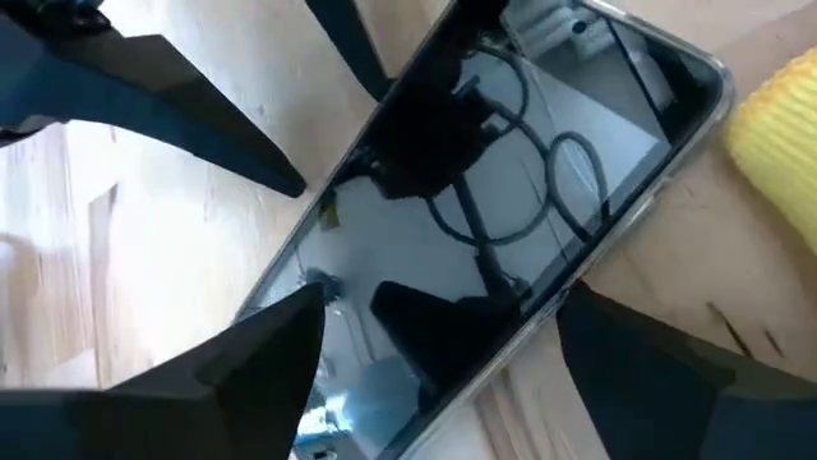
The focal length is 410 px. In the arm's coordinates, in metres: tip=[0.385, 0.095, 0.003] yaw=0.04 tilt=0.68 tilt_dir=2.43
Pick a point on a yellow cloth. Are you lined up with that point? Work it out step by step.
Yellow cloth: at (772, 125)
Where the gripper would land, going straight down: (461, 298)
Offset right in the image ≈ 0.067 m
Offset up in the image ≈ 0.035 m
Image right, in the arm's axes = (cos(yaw), sin(yaw)) = (cos(0.04), sin(0.04)) = (0.999, 0.040)
Image up, in the arm's axes = (-sin(yaw), cos(yaw)) = (-0.040, 0.999)
Move = offset right × image right + offset up × image up = 0.067 × (0.999, 0.040) + 0.035 × (-0.040, 0.999) = (0.066, 0.038) m
Target = tip + move = (0.385, 0.095) + (0.066, 0.038) = (0.451, 0.133) m
Distance to move = √(0.066² + 0.038²) = 0.076 m
Lined up (within 0.02 m)? 0.076 ≥ 0.02, so no
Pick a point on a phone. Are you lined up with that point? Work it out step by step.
Phone: at (552, 104)
Where the gripper would land, going straight down: (461, 298)
Offset right in the image ≈ 0.027 m
Offset up in the image ≈ 0.050 m
Image right, in the arm's axes = (cos(yaw), sin(yaw)) = (cos(0.04), sin(0.04)) = (0.999, 0.040)
Image up, in the arm's axes = (-sin(yaw), cos(yaw)) = (-0.040, 0.999)
Move = offset right × image right + offset up × image up = 0.027 × (0.999, 0.040) + 0.050 × (-0.040, 0.999) = (0.025, 0.051) m
Target = tip + move = (0.385, 0.095) + (0.025, 0.051) = (0.410, 0.146) m
Distance to move = √(0.025² + 0.051²) = 0.057 m
Lined up (within 0.02 m)? 0.057 ≥ 0.02, so no
